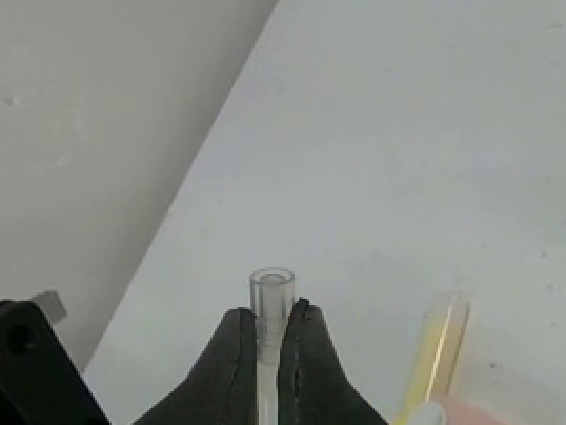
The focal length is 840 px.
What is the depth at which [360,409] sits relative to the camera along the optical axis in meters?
0.095

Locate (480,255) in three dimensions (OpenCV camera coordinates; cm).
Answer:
(10.9, 2.4, 45.4)

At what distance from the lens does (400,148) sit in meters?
0.561

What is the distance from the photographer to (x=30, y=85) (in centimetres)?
76.6

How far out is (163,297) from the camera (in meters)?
0.728

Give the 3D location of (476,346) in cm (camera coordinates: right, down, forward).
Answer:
(10.0, 6.9, 42.6)

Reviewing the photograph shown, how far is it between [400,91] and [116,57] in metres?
0.324

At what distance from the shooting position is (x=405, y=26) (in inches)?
24.90

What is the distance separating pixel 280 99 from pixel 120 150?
176mm

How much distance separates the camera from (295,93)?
0.721 m

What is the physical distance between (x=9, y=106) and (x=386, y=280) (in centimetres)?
42.3

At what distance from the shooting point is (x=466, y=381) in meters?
0.419

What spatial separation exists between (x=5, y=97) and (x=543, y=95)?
491 millimetres

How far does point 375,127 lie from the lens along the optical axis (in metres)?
0.597

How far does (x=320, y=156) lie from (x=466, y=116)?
0.146m

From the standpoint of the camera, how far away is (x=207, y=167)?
789 mm

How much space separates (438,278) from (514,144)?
8.9 cm

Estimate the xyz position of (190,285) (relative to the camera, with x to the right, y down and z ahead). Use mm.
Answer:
(-77, 61, 700)
